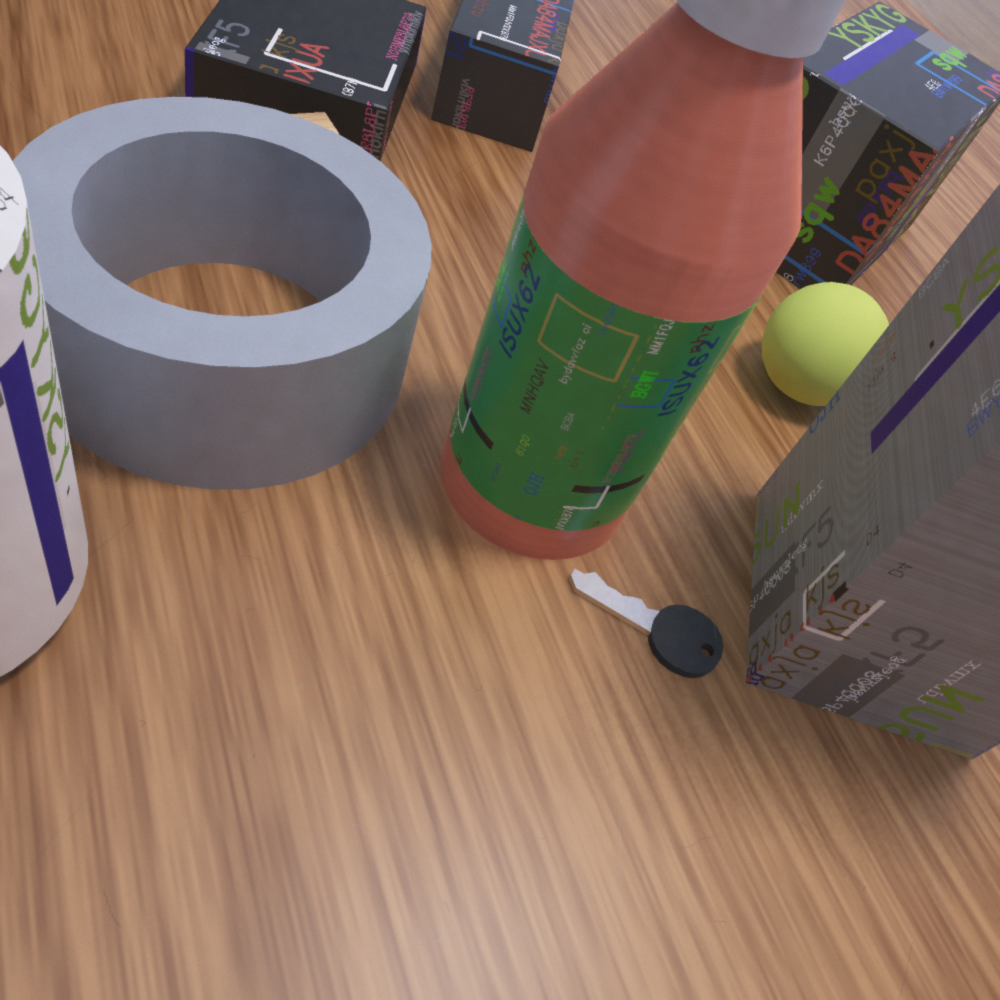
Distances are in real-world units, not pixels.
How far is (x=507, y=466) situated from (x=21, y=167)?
0.15m

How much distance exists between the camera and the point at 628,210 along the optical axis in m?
0.18

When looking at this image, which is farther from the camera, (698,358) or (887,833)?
(887,833)

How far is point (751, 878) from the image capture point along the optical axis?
0.727 feet

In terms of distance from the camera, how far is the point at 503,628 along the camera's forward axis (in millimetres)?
246

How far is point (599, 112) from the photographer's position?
0.587 ft

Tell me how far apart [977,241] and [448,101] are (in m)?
0.24

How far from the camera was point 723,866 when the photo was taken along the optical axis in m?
0.22

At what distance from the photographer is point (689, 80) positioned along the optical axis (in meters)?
0.17

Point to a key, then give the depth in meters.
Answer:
(662,627), 0.255 meters

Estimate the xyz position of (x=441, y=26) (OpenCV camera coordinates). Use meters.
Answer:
(-0.028, -0.224, 0.434)

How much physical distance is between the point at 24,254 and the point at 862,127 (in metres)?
0.29

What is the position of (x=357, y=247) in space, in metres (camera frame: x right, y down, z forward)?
(-0.042, -0.074, 0.270)

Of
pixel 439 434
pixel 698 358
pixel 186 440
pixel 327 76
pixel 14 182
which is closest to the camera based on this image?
pixel 14 182

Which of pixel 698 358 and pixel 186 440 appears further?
pixel 186 440

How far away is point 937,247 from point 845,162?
0.12 meters

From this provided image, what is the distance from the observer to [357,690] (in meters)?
0.23

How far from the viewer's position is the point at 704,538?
283mm
